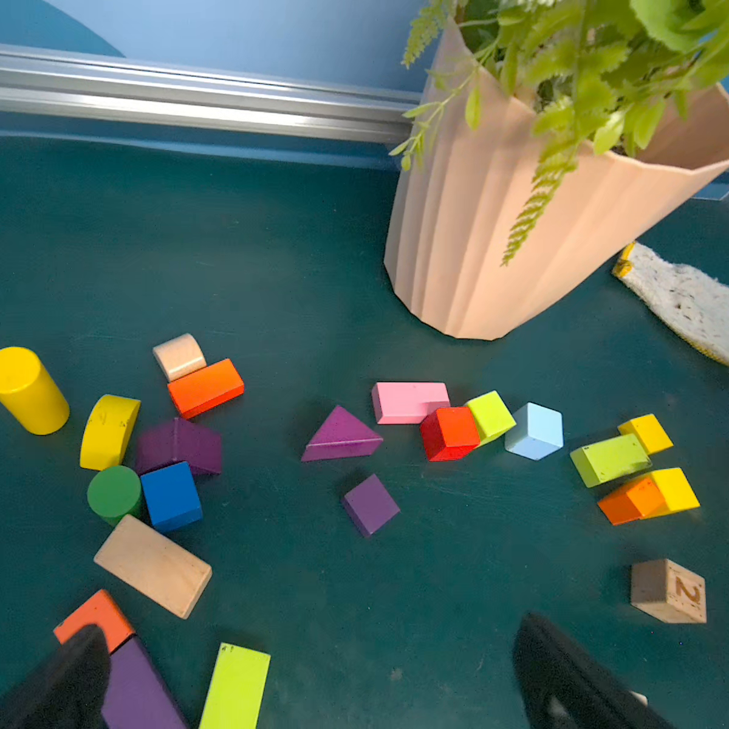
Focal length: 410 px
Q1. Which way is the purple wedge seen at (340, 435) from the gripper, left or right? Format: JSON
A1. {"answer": "right"}

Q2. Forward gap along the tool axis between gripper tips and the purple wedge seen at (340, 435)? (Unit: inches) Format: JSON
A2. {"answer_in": 7.0}

